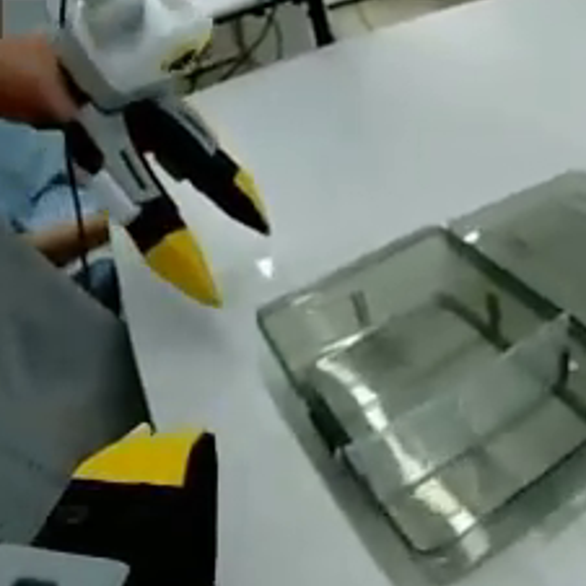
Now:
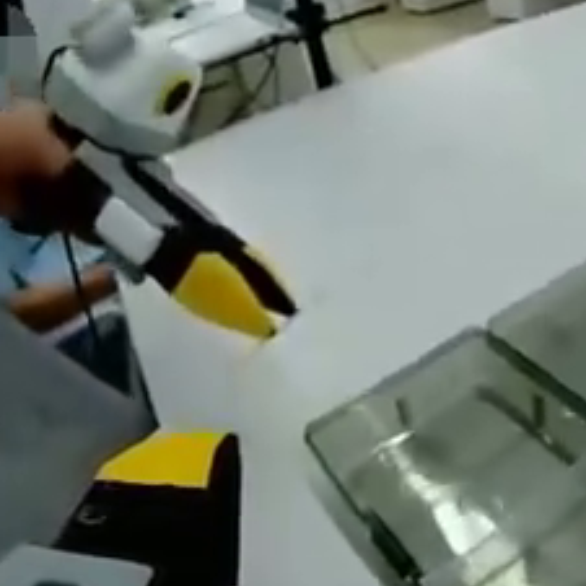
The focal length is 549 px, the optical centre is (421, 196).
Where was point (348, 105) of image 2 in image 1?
[345, 57]
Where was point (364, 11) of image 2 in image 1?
out of view
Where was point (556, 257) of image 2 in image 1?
[527, 185]
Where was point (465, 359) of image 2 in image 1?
[424, 261]
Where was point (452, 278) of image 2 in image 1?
[424, 201]
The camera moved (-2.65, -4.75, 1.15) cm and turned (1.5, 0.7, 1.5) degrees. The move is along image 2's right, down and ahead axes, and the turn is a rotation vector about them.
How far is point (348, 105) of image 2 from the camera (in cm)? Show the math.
Match in image 1: (345, 57)
Lens distortion: small
Without the rotation = (345, 57) rotated by (-1.5, -0.7, -1.5) degrees = (335, 74)
Parallax in y = 74 − 105 = -31 px
Pixels from centre = 74 − 196 = -122 px
Depth = (focal length × move down − pixels from centre × move ahead) / parallax = (549 × (-4.75) − (-122) × 1.15) / (-31) = (-2607.75 − (-140.3)) / (-31) = -2467.45 / (-31) = 79.6 cm
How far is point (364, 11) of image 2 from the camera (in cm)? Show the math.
Match in image 1: out of view, so can't triangulate
Depth ≈ 513.1 cm
